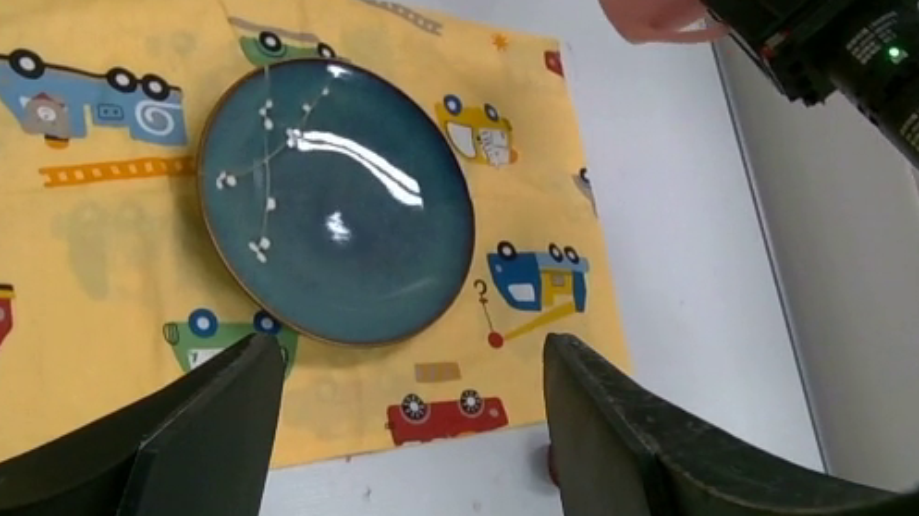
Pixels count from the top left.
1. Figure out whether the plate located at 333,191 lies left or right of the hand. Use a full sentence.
Aligning the TCP with the plate located at 333,191 requires a shift to the left.
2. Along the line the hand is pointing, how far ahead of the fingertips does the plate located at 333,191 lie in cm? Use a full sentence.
Depth-wise, along the approach, the plate located at 333,191 lies in front of the fingers by 29.1 centimeters.
